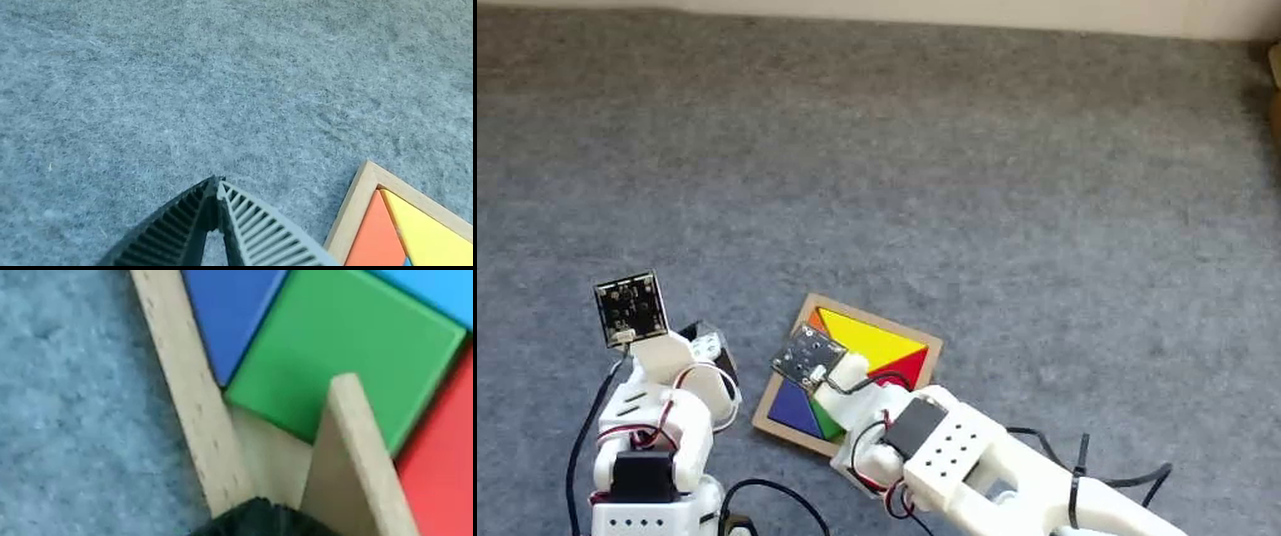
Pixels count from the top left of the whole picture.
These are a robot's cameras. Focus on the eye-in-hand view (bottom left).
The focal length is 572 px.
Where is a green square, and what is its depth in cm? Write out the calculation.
Position in the image: (342, 339)
Edges: (265, 318), (426, 406)
Apparent size = √((426 - 265)² + (406 - 318)²) = 183 px
Real size ≈ 3.6 cm
Distance = focal length × real size / apparent size = 572 × 3.6 / 183 = 11.3 cm
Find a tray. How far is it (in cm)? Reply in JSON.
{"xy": [177, 353], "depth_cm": 11.3}
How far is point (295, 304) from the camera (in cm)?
10.9
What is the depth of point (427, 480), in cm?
11.6
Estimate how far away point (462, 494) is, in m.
0.117
